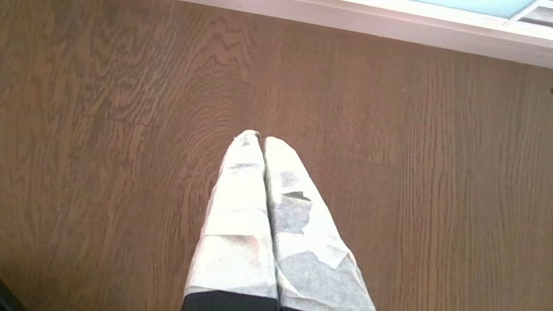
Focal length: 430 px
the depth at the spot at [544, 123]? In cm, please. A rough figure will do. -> 83 centimetres.
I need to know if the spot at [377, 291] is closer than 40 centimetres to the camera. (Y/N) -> N.
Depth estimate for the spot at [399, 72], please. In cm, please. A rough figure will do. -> 79 centimetres.
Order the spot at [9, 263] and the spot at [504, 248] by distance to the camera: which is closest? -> The spot at [9, 263].
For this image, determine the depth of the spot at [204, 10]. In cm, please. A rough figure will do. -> 74 centimetres.
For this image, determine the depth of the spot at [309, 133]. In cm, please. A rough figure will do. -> 74 centimetres.
